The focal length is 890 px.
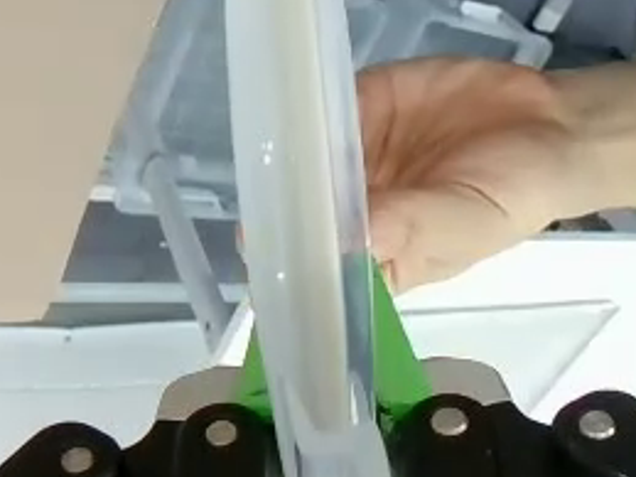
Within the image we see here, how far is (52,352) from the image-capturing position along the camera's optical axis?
75.11 inches

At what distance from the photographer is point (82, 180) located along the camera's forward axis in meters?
0.552

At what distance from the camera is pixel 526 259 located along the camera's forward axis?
896mm

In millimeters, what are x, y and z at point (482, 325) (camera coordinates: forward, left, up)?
(951, -176, -96)

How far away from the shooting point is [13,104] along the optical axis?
49.3 centimetres

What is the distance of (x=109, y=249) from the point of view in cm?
190.1

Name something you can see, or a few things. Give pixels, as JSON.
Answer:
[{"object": "clear plastic lid", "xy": [298, 82]}]

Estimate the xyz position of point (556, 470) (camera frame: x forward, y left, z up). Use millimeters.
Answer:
(104, -28, -29)

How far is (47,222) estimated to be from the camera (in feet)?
1.851

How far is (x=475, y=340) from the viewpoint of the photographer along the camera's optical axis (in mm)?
967

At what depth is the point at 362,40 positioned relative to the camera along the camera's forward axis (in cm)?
151.8
